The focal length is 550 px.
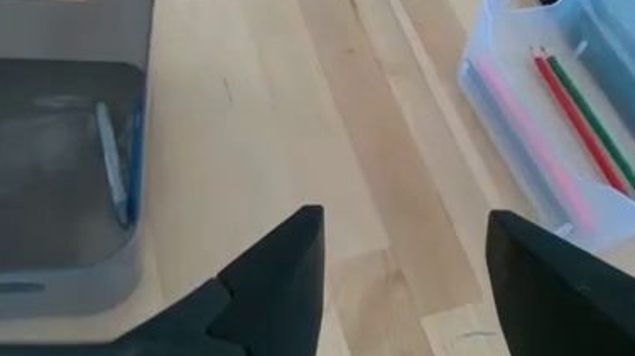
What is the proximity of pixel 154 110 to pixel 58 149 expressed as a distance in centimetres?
6.3

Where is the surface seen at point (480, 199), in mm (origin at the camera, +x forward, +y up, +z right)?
(379, -15, 114)

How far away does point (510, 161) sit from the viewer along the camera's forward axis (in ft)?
1.29

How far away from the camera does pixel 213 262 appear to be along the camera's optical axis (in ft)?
1.07

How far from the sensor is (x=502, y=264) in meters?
0.10

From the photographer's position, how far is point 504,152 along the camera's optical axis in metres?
0.40

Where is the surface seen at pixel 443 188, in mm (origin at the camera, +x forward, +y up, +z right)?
(379, -7, 88)

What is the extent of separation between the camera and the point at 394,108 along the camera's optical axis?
408mm

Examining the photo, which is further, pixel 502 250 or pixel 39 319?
pixel 39 319

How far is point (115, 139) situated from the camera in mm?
358

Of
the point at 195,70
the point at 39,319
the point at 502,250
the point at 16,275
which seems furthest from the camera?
the point at 195,70

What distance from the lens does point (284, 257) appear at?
8.5 cm

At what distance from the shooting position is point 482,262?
35.5 centimetres

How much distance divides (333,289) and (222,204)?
0.282 ft

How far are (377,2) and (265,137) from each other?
17.7 cm

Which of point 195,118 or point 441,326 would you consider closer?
point 441,326

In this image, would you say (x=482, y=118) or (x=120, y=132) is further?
(x=482, y=118)

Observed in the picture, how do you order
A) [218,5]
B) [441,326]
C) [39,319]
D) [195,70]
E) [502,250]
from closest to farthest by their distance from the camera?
[502,250] → [39,319] → [441,326] → [195,70] → [218,5]

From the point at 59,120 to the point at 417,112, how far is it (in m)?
0.25

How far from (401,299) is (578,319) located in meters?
0.27

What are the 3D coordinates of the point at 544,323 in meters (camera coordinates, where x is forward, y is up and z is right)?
(0.080, -0.021, 0.033)

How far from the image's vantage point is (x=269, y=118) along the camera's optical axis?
1.264ft

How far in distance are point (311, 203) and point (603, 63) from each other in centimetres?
27.9
